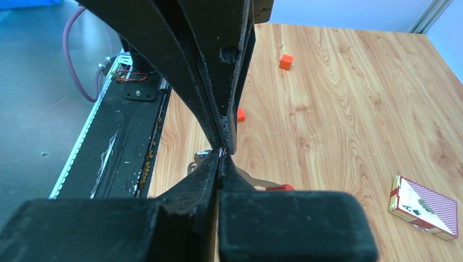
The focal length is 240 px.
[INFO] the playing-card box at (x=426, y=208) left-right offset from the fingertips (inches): right by 12.7
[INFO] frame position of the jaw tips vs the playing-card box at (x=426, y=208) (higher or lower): higher
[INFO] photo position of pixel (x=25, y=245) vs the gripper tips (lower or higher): lower
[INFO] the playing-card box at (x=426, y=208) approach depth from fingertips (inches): 2.4
